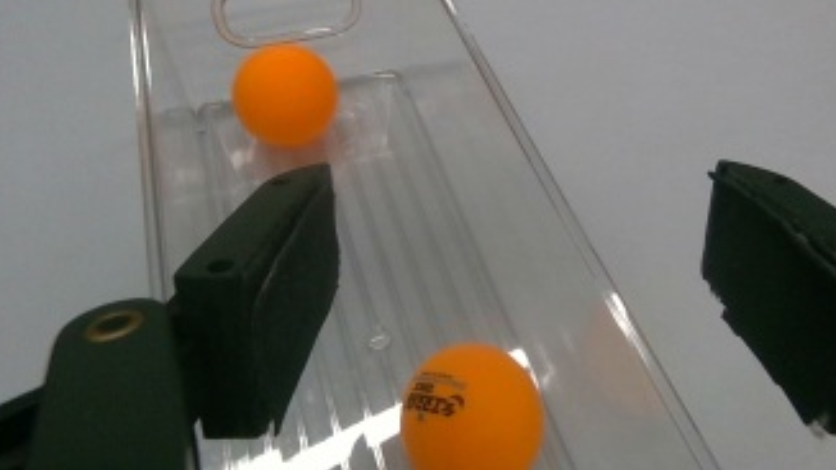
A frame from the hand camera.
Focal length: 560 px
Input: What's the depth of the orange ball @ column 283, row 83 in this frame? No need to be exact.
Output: 20 centimeters.
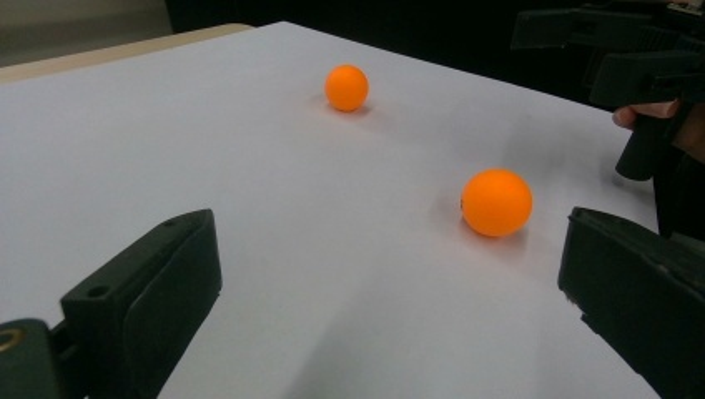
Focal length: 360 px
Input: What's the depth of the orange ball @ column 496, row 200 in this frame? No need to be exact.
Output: 20 centimeters.
